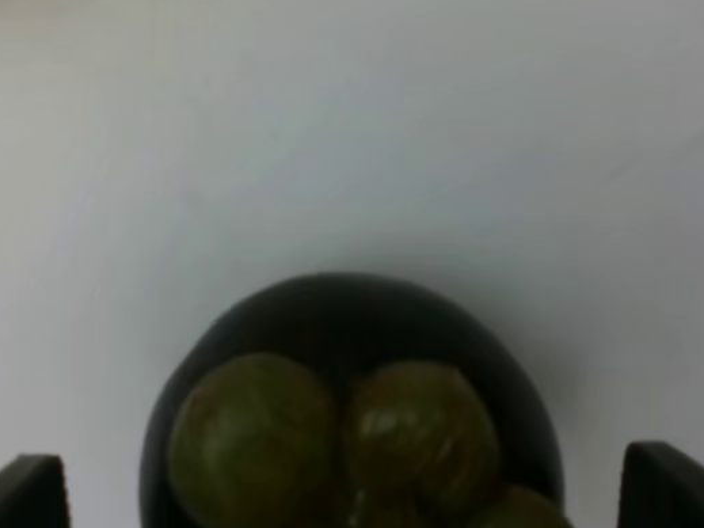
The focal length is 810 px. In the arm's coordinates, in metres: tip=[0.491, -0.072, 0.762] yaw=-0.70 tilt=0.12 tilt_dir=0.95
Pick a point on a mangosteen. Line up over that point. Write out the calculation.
Mangosteen: at (352, 428)
Where the gripper would land: (349, 493)
Error right in the image ≈ 0.000 m
Error up in the image ≈ 0.016 m
Image right, in the arm's axes = (cos(yaw), sin(yaw)) = (cos(-0.70), sin(-0.70)) = (0.765, -0.644)
Image up, in the arm's axes = (-sin(yaw), cos(yaw)) = (0.644, 0.765)
Move = error right × image right + error up × image up = 0.000 × (0.765, -0.644) + 0.016 × (0.644, 0.765) = (0.010, 0.012) m
Goal = tip + move = (0.491, -0.072) + (0.010, 0.012) = (0.501, -0.060) m
Distance to move = √(0.010² + 0.012²) = 0.016 m
Lined up to begin with (within 0.02 m)? 0.016 < 0.02, so yes
